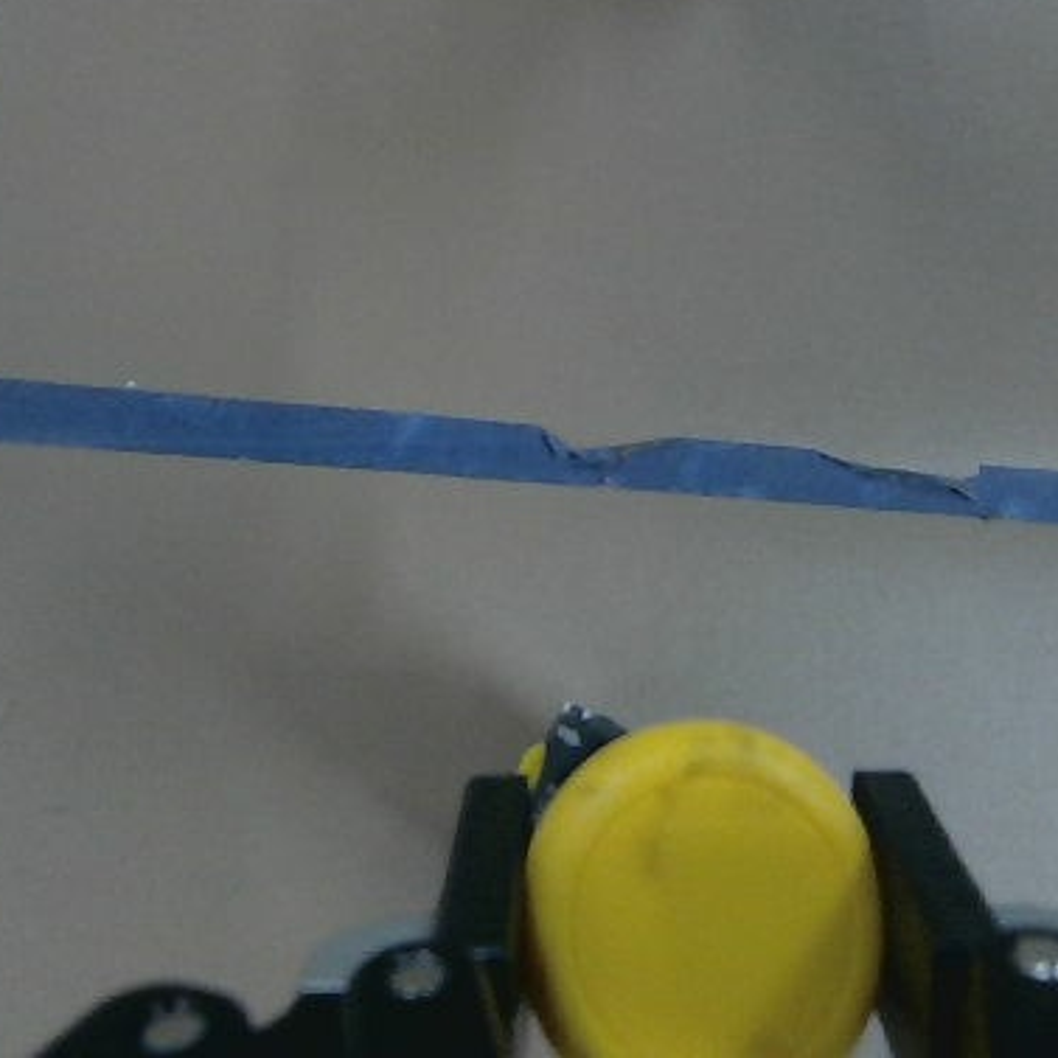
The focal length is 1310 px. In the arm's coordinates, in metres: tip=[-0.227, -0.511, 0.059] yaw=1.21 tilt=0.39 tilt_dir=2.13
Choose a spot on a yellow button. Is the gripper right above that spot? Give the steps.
Yellow button: at (697, 902)
Going straight down, the gripper lands at: (688, 854)
Error right in the picture: about -0.006 m
Error up in the picture: about -0.001 m
Picture right, in the arm's axes = (cos(yaw), sin(yaw)) = (cos(1.21), sin(1.21)) = (0.353, 0.936)
Picture up, in the arm's axes = (-sin(yaw), cos(yaw)) = (-0.936, 0.353)
Move = error right * picture right + error up * picture up = -0.006 * (0.353, 0.936) + (-0.001) * (-0.936, 0.353) = (-0.001, -0.006) m
Target = tip + move = (-0.227, -0.511) + (-0.001, -0.006) = (-0.228, -0.517) m
Distance to move = sqrt((-0.001)^2 + (-0.006)^2) = 0.006 m
Lined up (within 0.02 m)? 0.006 < 0.02, so yes
